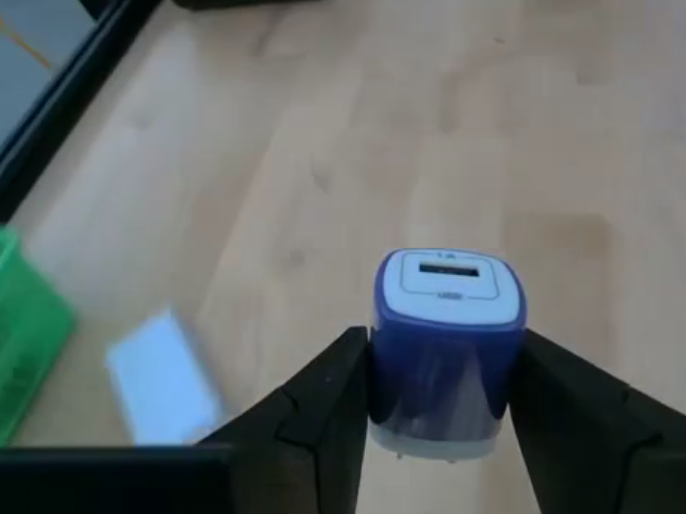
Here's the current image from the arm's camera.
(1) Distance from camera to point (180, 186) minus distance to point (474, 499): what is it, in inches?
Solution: 5.0 in
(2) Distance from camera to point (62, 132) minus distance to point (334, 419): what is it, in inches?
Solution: 10.9 in
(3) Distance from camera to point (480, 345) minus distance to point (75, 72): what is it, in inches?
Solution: -10.9 in
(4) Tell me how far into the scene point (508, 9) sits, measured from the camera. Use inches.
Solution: 11.5 in
